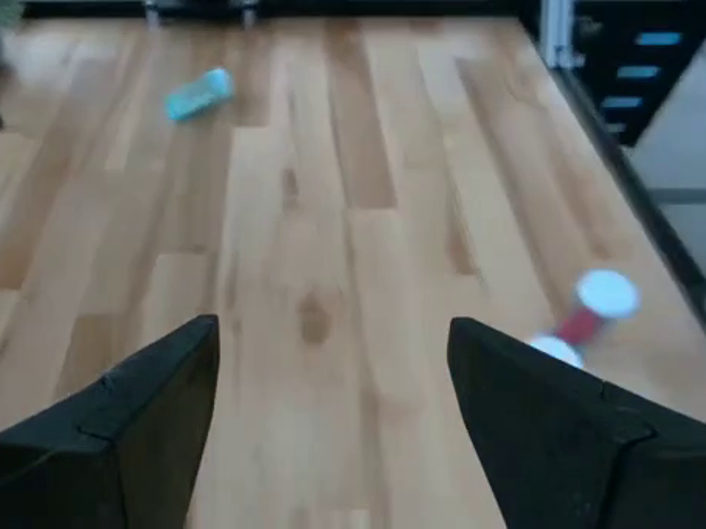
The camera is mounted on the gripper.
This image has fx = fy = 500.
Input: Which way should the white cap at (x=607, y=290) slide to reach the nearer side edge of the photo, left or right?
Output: Right
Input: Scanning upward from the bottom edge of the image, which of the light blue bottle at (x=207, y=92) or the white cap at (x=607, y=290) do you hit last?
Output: The light blue bottle
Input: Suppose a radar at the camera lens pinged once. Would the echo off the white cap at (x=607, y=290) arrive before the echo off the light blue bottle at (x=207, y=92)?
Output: Yes
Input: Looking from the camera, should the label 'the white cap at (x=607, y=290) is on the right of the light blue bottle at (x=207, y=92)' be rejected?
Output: No
